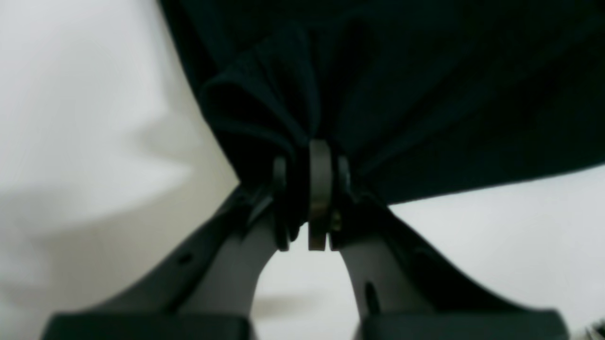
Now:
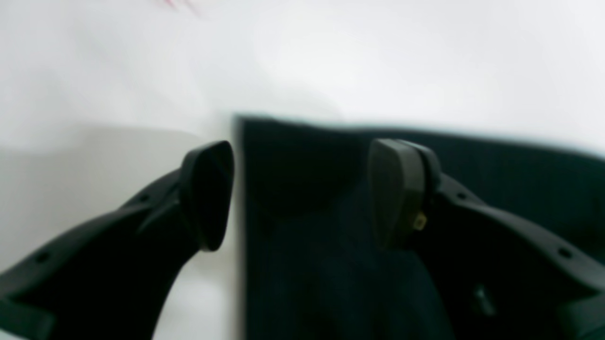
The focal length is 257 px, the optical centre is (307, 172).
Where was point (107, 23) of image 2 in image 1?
out of view
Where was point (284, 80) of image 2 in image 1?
out of view
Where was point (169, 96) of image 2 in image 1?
out of view
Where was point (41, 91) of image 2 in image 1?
out of view
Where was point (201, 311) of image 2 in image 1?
[100, 34]
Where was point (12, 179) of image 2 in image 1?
out of view
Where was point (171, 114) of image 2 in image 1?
out of view
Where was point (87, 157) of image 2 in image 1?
out of view
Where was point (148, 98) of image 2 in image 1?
out of view
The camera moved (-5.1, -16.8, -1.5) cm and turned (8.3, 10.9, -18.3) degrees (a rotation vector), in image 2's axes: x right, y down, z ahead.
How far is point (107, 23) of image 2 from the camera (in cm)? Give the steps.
In image 1: out of view, so can't triangulate
Depth by eye: about 14.3 cm
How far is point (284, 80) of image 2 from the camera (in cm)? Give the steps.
In image 1: out of view, so can't triangulate
Depth by eye: about 14.5 cm
